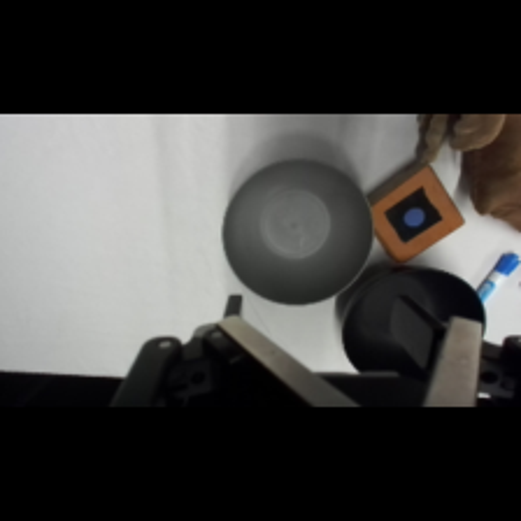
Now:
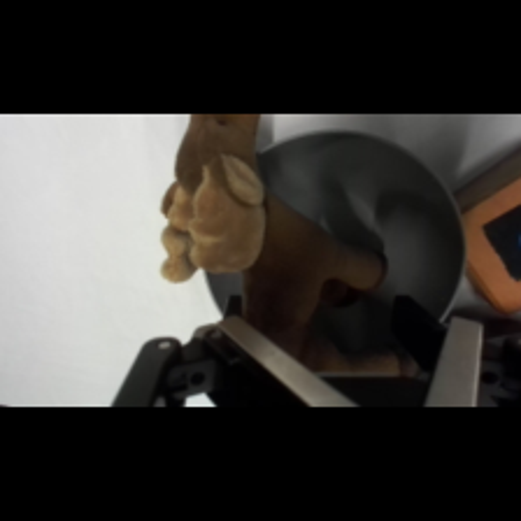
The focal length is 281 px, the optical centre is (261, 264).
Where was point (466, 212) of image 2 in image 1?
[373, 205]
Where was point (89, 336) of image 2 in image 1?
[118, 307]
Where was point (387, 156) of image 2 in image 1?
[330, 174]
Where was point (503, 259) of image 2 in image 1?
[396, 231]
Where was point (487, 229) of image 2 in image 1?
[386, 213]
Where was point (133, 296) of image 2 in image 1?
[157, 272]
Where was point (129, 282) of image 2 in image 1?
[154, 262]
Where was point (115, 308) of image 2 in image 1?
[141, 283]
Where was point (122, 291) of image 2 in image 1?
[148, 269]
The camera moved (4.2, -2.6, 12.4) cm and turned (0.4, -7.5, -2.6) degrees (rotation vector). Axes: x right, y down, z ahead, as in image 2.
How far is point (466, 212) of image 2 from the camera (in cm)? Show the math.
In image 1: (373, 205)
Lens distortion: small
Without the rotation = (373, 205) rotated by (-0.4, 7.5, 2.6) degrees = (421, 210)
Parallax in x = 421 - 466 = -45 px
Pixels from centre = 421 - 261 = 160 px
Depth = (focal length · move right - pixels from centre · move ahead) / parallax = (281 · 4.2 - 160 · 12.4) / (-45) = (1180.2 - 1984) / (-45) = -803.8 / (-45) = 17.9 cm
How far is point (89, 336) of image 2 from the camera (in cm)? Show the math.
In image 1: (118, 307)
Lens distortion: small
Without the rotation = (118, 307) rotated by (-0.4, 7.5, 2.6) degrees = (160, 301)
Parallax in x = 160 - 89 = 71 px
Pixels from centre = 160 - 261 = -101 px
Depth = (focal length · move right - pixels from centre · move ahead) / parallax = (281 · 4.2 - (-101) · 12.4) / 71 = (1180.2 - (-1252.4)) / 71 = 2432.6 / 71 = 34.3 cm
